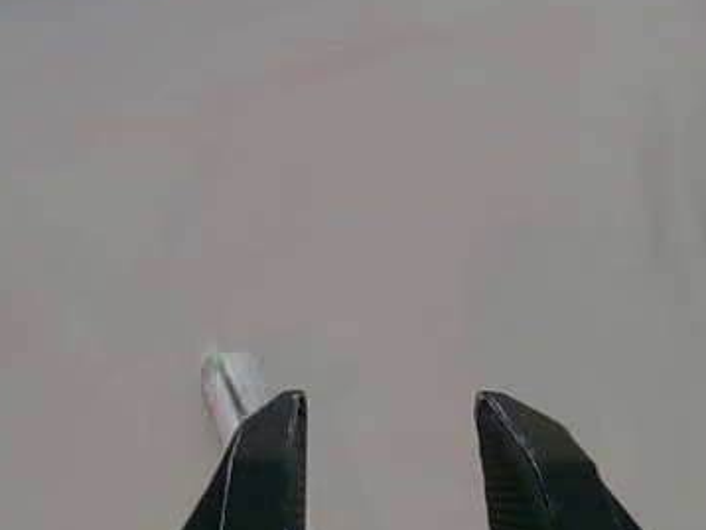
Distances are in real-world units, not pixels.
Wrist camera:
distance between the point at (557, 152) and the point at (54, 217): 31.9 cm.
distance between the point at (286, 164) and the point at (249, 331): 14.7 cm.
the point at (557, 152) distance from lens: 52.0 cm.
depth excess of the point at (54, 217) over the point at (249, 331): 7.5 cm.
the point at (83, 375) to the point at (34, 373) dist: 2.6 cm.
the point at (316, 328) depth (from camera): 41.8 cm.
